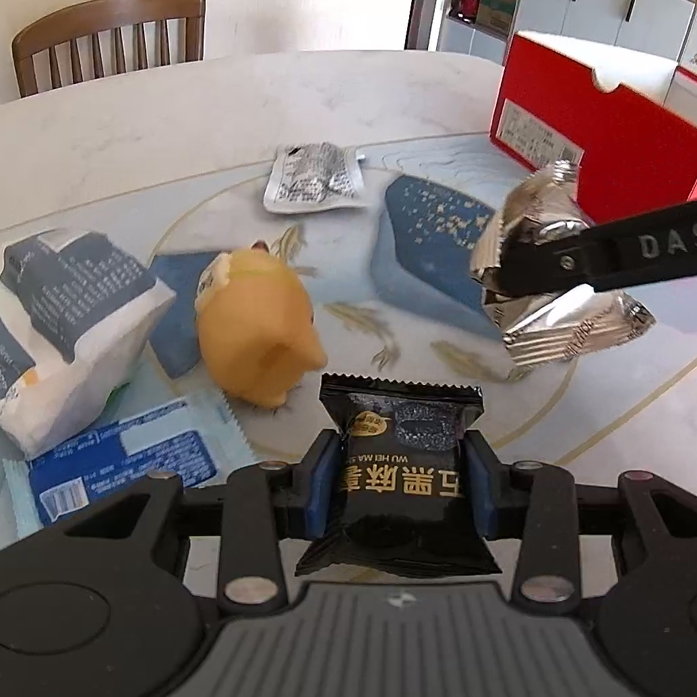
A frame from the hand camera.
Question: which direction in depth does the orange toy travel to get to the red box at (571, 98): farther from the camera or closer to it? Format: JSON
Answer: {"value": "farther"}

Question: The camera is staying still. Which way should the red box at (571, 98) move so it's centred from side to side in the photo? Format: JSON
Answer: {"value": "left"}

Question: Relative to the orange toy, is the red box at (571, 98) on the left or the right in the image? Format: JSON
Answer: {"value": "right"}

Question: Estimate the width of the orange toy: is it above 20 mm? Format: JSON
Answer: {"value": true}

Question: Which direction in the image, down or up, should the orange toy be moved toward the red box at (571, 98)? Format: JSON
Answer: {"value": "up"}

